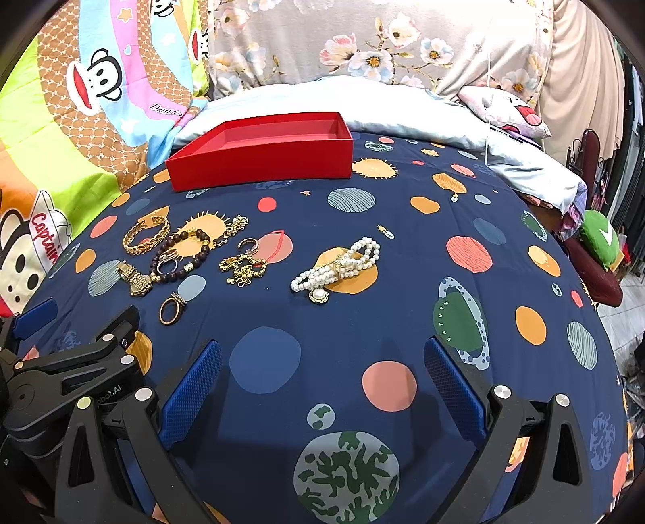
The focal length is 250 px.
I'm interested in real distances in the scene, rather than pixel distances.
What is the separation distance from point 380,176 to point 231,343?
262 millimetres

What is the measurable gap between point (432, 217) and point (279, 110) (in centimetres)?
51.0

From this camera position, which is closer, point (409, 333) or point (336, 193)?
point (409, 333)

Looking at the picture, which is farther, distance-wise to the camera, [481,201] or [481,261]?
[481,201]

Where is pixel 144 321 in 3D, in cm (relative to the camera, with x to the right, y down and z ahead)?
(-13.4, 3.7, 14.8)

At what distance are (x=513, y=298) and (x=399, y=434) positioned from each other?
14.3cm

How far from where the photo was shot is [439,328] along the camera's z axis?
14.5cm

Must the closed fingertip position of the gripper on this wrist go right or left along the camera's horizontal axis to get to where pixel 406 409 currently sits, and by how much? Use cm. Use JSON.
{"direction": "right", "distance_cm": 4.2}

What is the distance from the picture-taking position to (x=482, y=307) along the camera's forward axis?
155mm

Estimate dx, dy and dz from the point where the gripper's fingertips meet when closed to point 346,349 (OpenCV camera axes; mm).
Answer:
(12, 8, 10)

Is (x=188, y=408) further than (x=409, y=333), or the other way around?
(x=409, y=333)

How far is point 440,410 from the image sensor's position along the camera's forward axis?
109 mm

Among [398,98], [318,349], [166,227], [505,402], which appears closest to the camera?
[505,402]

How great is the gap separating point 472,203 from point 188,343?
0.33 meters

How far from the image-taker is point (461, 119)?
2.215 feet

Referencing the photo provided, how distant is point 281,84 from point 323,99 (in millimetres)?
542

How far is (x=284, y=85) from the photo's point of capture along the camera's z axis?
0.95 meters

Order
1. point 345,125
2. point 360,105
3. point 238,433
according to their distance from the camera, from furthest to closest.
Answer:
1. point 360,105
2. point 345,125
3. point 238,433

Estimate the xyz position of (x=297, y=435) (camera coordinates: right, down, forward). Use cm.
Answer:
(-1.3, 8.1, 10.4)

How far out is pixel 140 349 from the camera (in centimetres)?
13.2

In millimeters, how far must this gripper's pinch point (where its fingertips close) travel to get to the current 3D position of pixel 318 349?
14

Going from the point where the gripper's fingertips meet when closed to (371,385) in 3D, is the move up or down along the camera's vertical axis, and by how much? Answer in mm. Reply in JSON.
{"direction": "down", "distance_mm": 25}

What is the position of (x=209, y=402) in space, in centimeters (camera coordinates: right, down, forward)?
(-6.3, 7.2, 11.4)

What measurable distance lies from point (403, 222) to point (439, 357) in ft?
0.52

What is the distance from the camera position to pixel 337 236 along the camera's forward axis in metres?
0.21

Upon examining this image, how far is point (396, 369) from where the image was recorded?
0.13 meters

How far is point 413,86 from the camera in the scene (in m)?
0.95
